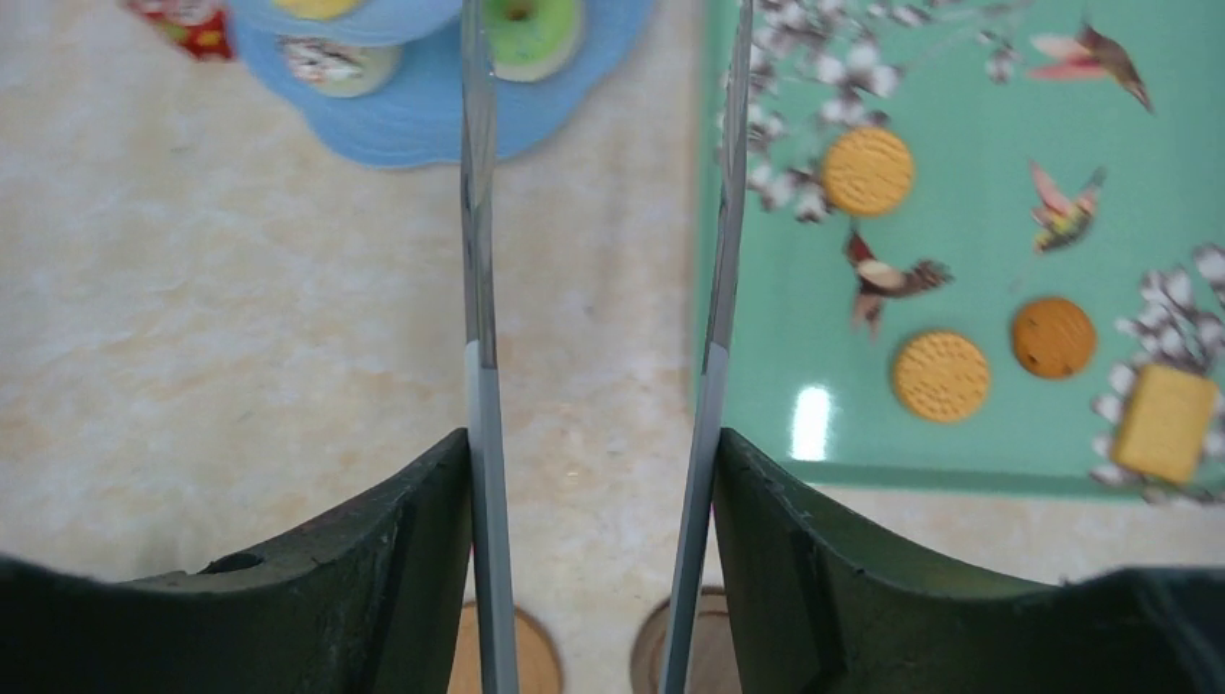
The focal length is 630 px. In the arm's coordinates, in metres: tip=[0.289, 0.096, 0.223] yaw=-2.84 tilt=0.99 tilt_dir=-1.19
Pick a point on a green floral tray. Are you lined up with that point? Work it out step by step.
Green floral tray: at (1056, 126)
Going straight down, the gripper lands at: (643, 429)
Error right in the image ≈ 0.228 m
Error up in the image ≈ 0.167 m
Image right, in the arm's axes = (cos(yaw), sin(yaw)) = (cos(-2.84), sin(-2.84)) = (-0.955, -0.297)
Image up, in the arm's axes = (-sin(yaw), cos(yaw)) = (0.297, -0.955)
Move = error right × image right + error up × image up = 0.228 × (-0.955, -0.297) + 0.167 × (0.297, -0.955) = (-0.168, -0.227) m
Target = tip + move = (0.289, 0.096) + (-0.168, -0.227) = (0.121, -0.131) m
Length of the move = √((-0.168)² + (-0.227)²) = 0.282 m
Lined up (within 0.02 m)? 0.282 ≥ 0.02, so no
